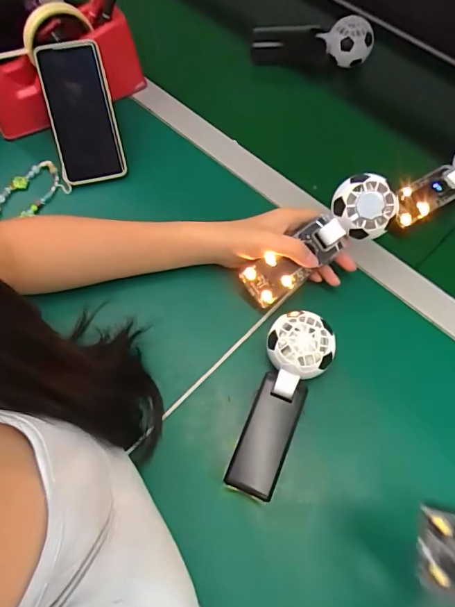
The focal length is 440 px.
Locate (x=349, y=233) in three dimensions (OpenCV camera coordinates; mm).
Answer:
(122, -70, 438)

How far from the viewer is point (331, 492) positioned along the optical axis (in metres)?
0.40

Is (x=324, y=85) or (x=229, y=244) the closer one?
(x=229, y=244)

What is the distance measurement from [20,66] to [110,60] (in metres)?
0.11

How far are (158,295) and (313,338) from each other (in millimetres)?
186

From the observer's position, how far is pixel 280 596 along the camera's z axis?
35.7 cm

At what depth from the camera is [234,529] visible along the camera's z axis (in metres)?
0.38

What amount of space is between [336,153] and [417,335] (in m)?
0.48

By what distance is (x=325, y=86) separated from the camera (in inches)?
27.71

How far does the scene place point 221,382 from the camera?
43.9cm

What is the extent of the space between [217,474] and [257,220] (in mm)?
250

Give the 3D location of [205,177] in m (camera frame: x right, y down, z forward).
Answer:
(-0.028, -0.162, 0.564)

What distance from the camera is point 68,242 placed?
1.503ft

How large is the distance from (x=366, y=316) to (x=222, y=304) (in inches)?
6.08

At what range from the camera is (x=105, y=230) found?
462 mm

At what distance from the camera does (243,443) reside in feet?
1.22

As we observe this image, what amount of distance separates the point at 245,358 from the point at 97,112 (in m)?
0.35

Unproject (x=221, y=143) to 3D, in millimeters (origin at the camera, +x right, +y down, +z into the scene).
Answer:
(-8, -211, 579)

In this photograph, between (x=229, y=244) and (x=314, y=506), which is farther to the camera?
(x=229, y=244)

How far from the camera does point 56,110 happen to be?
521 mm

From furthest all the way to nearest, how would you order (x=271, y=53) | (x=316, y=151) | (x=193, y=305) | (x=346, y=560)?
(x=316, y=151) > (x=271, y=53) > (x=193, y=305) > (x=346, y=560)

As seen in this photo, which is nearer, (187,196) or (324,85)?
(187,196)

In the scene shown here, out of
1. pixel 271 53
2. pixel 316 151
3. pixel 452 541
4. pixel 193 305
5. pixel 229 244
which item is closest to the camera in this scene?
pixel 452 541
